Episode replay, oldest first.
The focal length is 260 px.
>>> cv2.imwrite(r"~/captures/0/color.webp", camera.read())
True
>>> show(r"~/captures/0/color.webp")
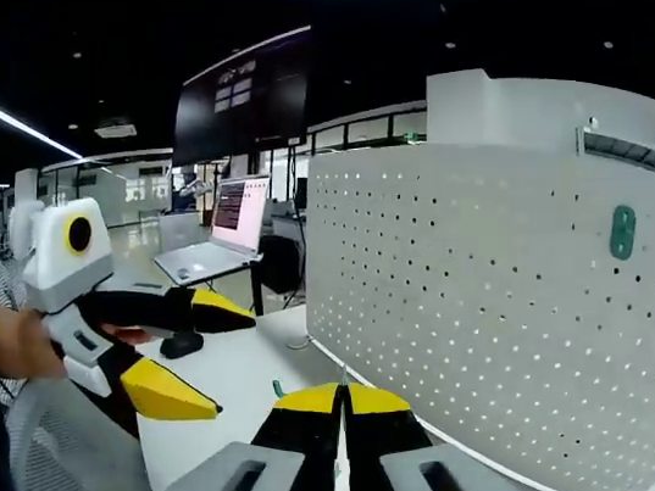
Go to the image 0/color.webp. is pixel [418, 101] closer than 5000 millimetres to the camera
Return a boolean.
true

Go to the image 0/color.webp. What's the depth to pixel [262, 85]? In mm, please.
580 millimetres

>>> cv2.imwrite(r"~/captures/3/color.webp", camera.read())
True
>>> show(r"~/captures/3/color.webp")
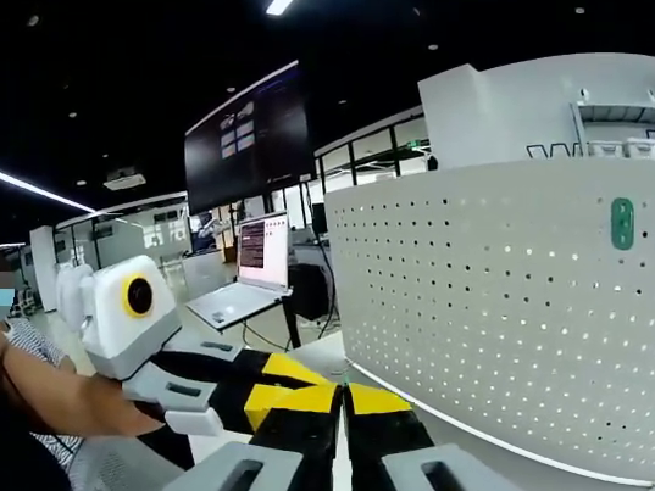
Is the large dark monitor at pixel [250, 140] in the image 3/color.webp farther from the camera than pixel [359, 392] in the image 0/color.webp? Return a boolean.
true

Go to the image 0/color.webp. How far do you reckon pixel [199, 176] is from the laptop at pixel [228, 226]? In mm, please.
4551 millimetres

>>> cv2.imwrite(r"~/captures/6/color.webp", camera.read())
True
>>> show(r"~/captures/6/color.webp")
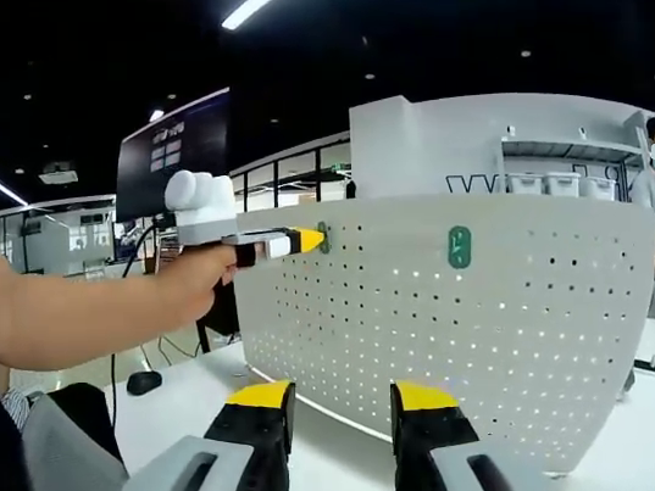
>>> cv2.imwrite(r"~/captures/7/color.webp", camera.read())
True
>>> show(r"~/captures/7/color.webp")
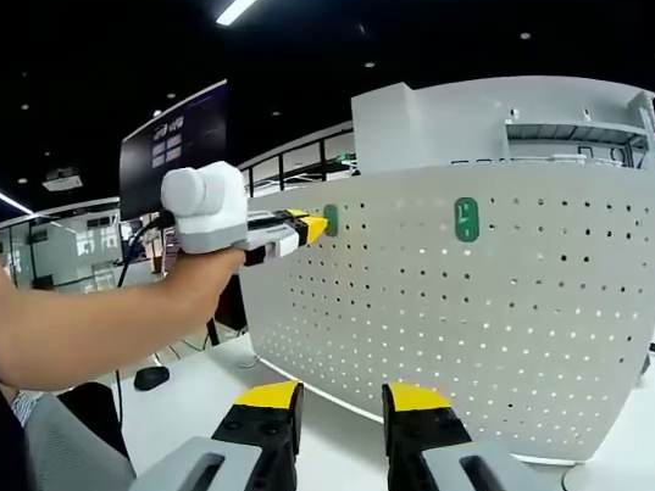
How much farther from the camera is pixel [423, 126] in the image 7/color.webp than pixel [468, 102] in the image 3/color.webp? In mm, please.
408 millimetres

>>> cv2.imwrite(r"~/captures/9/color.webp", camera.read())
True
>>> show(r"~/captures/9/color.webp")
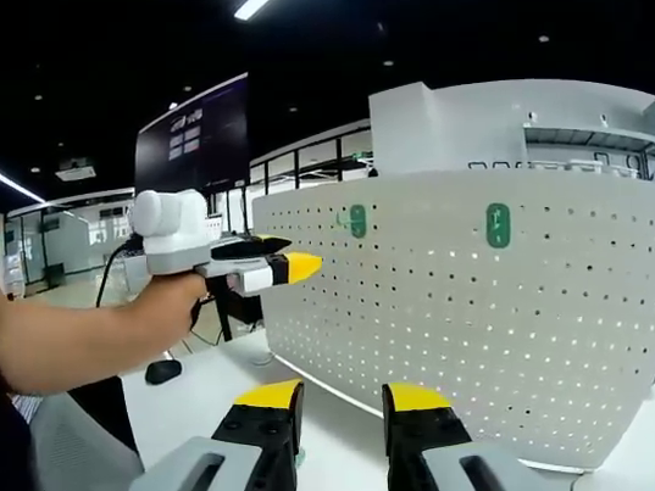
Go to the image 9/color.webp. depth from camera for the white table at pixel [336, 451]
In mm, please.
286 millimetres

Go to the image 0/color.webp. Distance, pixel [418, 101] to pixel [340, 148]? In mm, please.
1720 millimetres

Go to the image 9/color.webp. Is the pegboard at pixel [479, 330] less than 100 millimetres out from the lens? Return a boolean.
false

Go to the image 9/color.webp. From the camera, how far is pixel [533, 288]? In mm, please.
193 millimetres

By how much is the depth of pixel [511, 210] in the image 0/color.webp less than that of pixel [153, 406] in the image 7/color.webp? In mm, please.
164 millimetres

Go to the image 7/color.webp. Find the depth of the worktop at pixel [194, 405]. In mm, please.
385 millimetres

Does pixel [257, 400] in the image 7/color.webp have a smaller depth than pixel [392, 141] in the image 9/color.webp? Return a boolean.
true

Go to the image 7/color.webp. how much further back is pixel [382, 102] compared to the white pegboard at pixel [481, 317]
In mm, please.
2425 millimetres

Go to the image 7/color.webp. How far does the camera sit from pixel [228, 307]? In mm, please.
2617 millimetres

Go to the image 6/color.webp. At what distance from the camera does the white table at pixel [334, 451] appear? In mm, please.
305 millimetres

